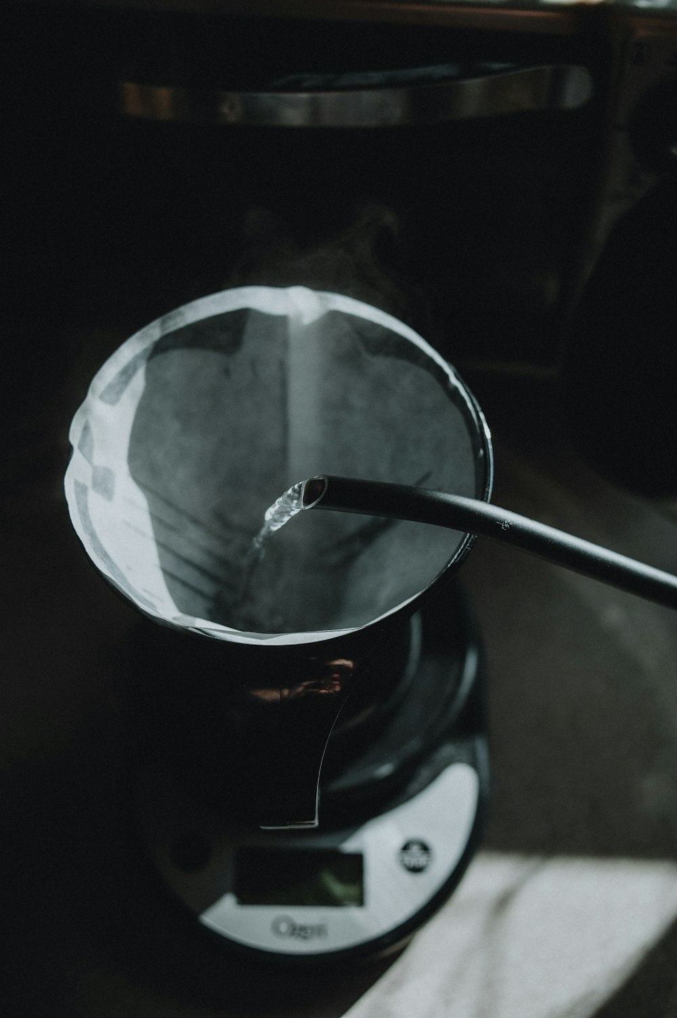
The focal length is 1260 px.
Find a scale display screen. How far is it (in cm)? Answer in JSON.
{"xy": [298, 876], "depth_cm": 47.3}
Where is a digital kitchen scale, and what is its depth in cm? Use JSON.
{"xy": [359, 825], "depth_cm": 47.9}
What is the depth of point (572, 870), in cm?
49.0
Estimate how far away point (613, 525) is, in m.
0.572
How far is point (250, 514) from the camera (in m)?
0.492
